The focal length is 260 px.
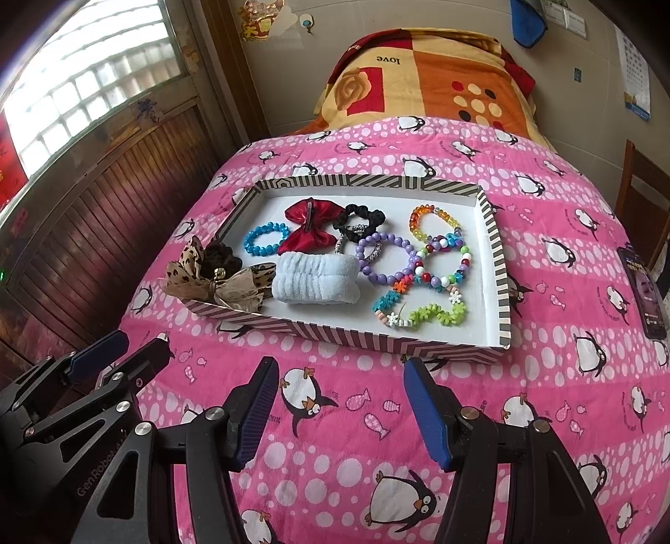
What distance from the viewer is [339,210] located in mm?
303

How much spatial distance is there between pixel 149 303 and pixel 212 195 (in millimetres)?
214

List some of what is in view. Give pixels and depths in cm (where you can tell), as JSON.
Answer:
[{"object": "phone", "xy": [643, 289]}, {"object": "leopard bow", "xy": [210, 276], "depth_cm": 24.1}, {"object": "red bow", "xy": [312, 228], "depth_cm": 27.8}, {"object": "striped-rim white tray", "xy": [360, 335], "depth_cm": 18.1}, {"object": "blue bead bracelet", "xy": [266, 239]}, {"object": "light-blue fluffy band", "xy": [316, 278]}]

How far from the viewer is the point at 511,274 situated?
221mm

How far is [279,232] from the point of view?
304 millimetres

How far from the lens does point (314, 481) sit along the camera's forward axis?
150mm

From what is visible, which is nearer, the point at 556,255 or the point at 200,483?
the point at 200,483

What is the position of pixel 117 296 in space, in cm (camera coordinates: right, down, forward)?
(-42.5, 0.4, 36.7)

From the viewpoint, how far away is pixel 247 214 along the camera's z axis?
0.326m

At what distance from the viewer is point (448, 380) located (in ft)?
0.584

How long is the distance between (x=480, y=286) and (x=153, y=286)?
0.398 m

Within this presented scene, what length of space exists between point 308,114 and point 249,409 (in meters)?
0.817

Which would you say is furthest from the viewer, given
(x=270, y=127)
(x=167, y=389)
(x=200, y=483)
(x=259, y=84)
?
(x=270, y=127)

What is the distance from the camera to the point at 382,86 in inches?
15.57

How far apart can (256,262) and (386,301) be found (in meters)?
0.154

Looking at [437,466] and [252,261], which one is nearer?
[437,466]

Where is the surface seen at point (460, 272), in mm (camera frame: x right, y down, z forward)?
(115, -21, 223)

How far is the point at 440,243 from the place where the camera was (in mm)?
245
